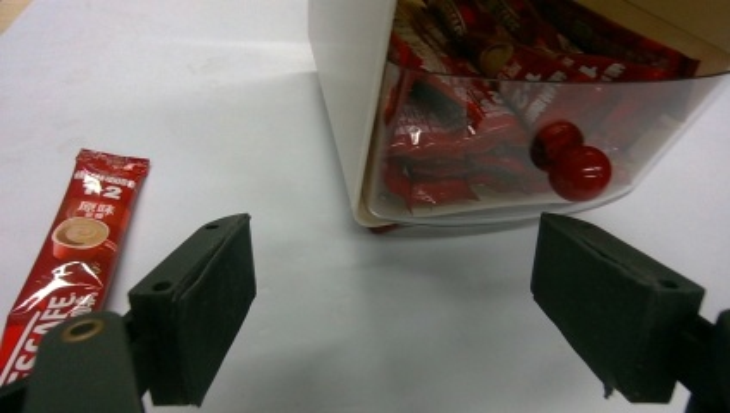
**Which one is less deep in the scene, the red knob at pixel 579,172 or point 302,152?
A. the red knob at pixel 579,172
B. point 302,152**
A. the red knob at pixel 579,172

**What's the range from the camera to the single coffee stick at pixel 73,250?
A. 12.5 centimeters
B. 6.6 centimeters
C. 3.5 centimeters**
A. 12.5 centimeters

**Need the camera-distance difference: point 326,162 minus point 286,384.
A. 25.9 centimeters
B. 13.8 centimeters
C. 7.4 centimeters**
C. 7.4 centimeters

**Checking: how far is the single coffee stick at pixel 73,250 from the red knob at pixel 579,172?
A. 5.8 centimeters
B. 16.6 centimeters
C. 9.8 centimeters**
B. 16.6 centimeters

**Estimate the real-world distance between point 252,221 and point 302,152.
A. 3.5 centimeters
B. 2.4 centimeters
C. 5.1 centimeters
D. 7.4 centimeters**
C. 5.1 centimeters

